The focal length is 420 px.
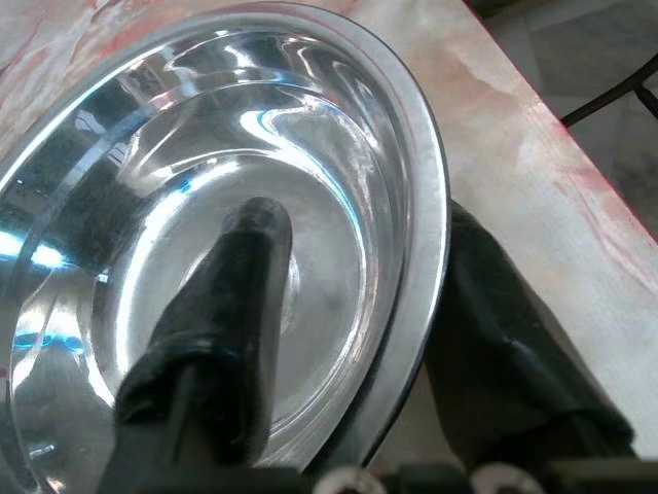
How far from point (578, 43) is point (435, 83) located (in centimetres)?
95.2

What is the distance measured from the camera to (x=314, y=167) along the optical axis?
0.443 feet

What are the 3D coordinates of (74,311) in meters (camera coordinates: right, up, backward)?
(-0.089, -0.024, -0.145)

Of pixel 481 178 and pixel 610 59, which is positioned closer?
pixel 481 178

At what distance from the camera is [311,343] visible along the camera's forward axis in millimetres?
118

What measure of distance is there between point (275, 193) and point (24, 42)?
333mm

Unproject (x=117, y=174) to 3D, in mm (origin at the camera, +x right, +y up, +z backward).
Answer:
(-78, 25, -153)

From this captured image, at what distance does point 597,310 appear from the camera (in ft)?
0.316

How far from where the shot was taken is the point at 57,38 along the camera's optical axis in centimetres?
31.6

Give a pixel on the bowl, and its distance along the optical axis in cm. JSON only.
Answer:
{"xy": [154, 186], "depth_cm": 15.6}

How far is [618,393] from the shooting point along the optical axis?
87 mm

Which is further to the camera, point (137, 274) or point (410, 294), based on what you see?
point (137, 274)

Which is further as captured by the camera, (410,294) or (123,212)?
(123,212)

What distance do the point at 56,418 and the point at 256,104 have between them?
11.5 centimetres

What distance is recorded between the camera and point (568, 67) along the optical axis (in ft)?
2.845

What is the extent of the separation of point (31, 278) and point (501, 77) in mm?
173

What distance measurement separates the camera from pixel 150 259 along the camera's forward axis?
5.99 inches

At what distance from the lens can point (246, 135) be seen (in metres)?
0.145
